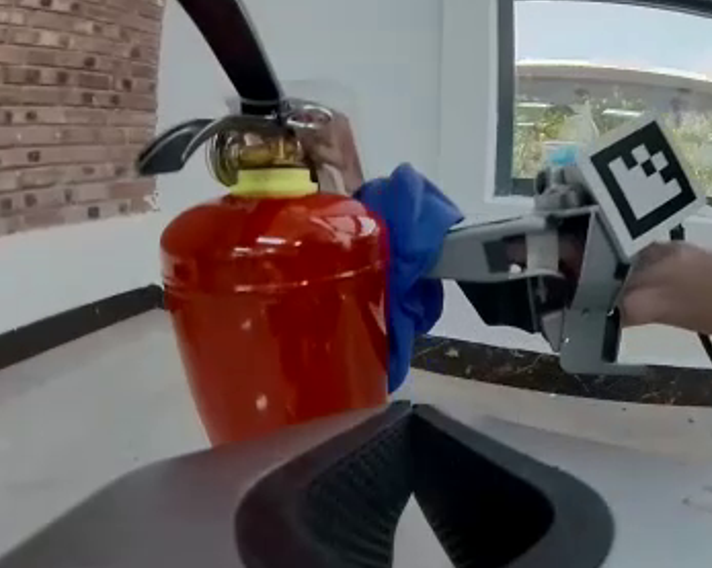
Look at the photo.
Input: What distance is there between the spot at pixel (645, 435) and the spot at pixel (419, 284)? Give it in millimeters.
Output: ~593 millimeters
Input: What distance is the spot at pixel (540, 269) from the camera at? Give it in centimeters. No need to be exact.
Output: ~16 centimeters
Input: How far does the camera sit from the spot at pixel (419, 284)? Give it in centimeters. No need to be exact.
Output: ~20 centimeters
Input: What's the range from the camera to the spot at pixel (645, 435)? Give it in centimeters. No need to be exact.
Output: ~40 centimeters
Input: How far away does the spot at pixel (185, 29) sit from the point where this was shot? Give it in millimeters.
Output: ~817 millimeters
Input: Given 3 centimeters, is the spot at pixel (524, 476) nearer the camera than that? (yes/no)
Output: No
